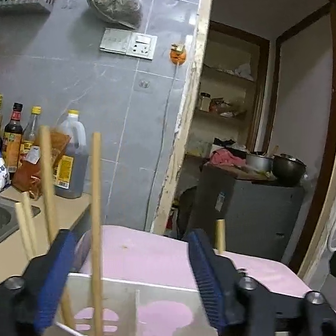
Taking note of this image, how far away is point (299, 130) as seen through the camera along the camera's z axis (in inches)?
57.85

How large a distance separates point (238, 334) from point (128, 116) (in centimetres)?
73.5

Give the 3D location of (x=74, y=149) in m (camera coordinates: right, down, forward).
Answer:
(-0.260, -0.054, 0.662)

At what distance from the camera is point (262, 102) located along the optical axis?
2.01 m

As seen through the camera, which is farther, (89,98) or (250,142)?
(250,142)

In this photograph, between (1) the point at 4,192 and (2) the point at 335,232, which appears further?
(2) the point at 335,232

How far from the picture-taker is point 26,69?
69.3 centimetres

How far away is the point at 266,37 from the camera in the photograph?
76.81 inches

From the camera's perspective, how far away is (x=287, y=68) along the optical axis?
170.5cm

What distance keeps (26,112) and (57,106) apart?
11.3 centimetres

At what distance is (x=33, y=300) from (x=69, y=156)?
632mm

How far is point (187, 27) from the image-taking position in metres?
0.74

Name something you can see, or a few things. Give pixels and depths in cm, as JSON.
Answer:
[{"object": "open doorway", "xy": [269, 101], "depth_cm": 195.5}, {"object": "wooden chopstick", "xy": [95, 222], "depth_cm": 16.5}]

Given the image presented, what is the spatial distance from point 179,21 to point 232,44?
1.57 m

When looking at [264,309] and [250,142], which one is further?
[250,142]

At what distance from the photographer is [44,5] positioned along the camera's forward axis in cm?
60.4

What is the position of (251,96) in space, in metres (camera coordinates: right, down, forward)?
(0.765, -0.631, 2.088)

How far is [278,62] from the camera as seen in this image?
6.106 feet
